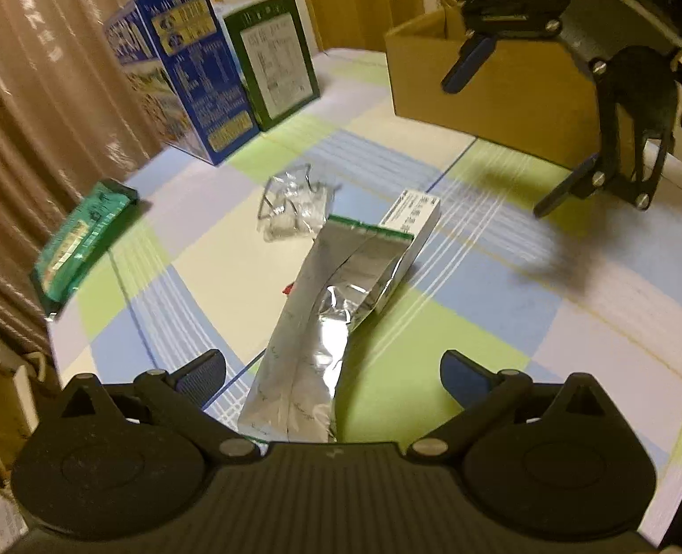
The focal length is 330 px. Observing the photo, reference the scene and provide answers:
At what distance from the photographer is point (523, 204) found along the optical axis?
28.3cm

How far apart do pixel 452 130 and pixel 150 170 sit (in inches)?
17.99

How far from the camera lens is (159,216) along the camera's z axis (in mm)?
377

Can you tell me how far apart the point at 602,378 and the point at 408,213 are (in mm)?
209

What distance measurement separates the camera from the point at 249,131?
1.384 feet

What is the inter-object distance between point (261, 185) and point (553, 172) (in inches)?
13.22

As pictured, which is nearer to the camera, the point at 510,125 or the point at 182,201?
the point at 510,125

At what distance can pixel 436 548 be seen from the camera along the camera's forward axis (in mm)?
36

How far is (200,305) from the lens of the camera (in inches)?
11.23

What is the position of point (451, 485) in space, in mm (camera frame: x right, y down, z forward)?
(20, 38, 49)

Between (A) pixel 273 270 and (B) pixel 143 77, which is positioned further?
(B) pixel 143 77

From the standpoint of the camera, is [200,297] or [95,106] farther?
[95,106]

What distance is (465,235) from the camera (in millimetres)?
276

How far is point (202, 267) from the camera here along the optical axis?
1.020 ft

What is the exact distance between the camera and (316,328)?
191 mm

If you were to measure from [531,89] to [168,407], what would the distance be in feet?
1.28

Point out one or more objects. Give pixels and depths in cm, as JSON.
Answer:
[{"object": "crinkled silver foil pouch", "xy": [323, 309], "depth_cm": 19.5}, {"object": "checked tablecloth", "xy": [492, 282], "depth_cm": 24.5}, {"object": "brown cardboard box", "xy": [505, 91], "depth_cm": 29.1}]

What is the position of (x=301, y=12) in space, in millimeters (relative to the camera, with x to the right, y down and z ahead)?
(-81, -563, 536)
